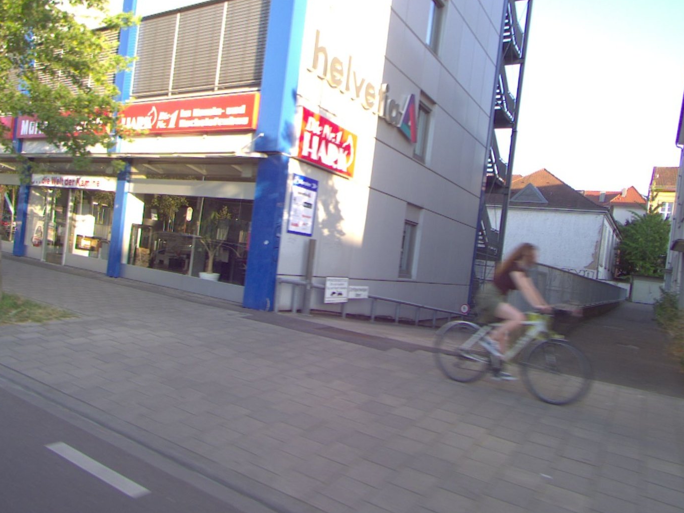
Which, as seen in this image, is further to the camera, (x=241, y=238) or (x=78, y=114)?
(x=241, y=238)

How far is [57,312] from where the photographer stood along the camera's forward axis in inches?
302

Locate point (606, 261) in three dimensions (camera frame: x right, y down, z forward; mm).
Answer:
(30463, 570, 56761)

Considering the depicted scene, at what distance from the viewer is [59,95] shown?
26.4 feet

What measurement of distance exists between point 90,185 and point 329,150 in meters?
7.04

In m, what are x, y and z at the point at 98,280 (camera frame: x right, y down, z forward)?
(-6.13, 0.58, 12.33)

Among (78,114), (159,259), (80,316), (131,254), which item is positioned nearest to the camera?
(80,316)

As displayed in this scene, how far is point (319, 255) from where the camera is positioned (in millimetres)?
11240

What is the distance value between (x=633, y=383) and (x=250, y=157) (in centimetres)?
738

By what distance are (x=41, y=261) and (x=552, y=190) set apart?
5107cm

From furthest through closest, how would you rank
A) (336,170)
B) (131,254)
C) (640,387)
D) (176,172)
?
(176,172)
(131,254)
(336,170)
(640,387)

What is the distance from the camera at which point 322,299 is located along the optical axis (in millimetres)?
11520

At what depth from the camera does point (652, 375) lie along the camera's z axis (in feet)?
25.1

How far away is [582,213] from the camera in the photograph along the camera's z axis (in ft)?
163

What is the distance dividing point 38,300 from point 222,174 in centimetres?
568

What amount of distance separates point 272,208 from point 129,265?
5.11 m

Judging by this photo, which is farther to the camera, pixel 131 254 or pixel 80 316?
pixel 131 254

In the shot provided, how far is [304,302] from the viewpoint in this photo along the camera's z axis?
10.6 metres

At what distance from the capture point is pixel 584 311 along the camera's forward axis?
15990 mm

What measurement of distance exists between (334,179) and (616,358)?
266 inches

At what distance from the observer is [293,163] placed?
1017 centimetres

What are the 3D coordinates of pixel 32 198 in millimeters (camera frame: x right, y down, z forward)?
(-9883, -1794, 15700)

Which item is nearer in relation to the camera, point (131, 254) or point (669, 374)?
point (669, 374)
